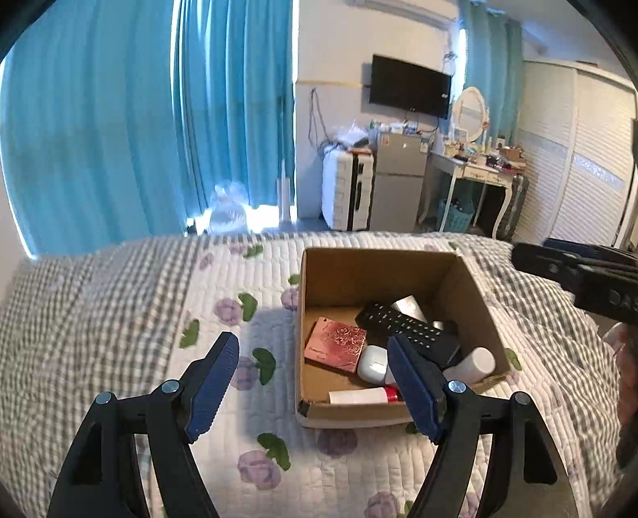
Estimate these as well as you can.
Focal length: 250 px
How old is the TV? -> The photo can't show how old the TV is.
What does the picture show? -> A gripper reaches toward an open cardboard box of small items on a bed, in a bedroom with blue curtains, a wall-mounted TV and a dressing table.
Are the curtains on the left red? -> No, the curtains on the left are blue.
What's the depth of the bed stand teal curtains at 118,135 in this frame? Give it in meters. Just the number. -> 0.84
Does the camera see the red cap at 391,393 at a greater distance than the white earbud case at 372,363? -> no
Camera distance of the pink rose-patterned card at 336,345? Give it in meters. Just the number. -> 0.31
